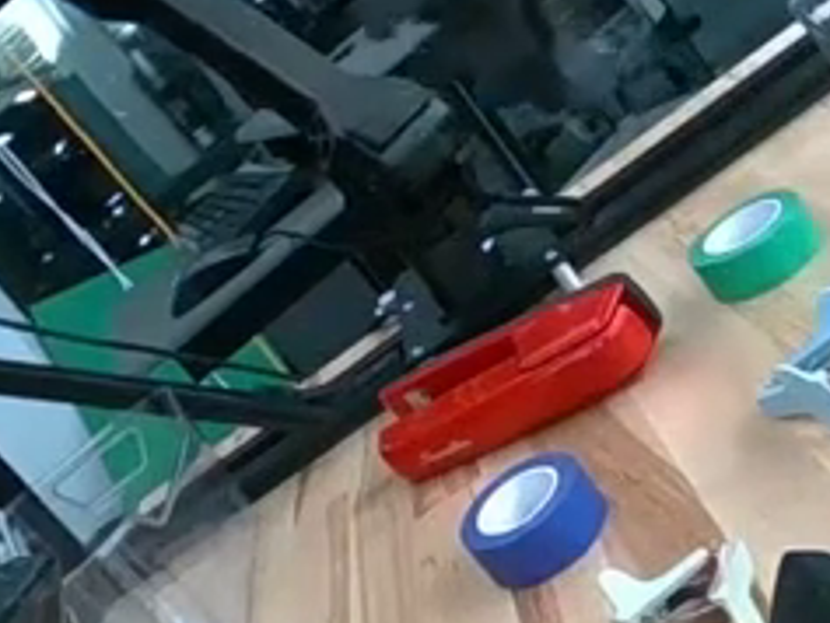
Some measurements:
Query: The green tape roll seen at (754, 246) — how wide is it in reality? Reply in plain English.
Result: The green tape roll seen at (754, 246): about 5.7 cm.
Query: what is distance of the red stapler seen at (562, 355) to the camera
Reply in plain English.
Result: 58.1 cm or so.
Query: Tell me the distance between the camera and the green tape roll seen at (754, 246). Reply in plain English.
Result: Approximately 55.1 cm.
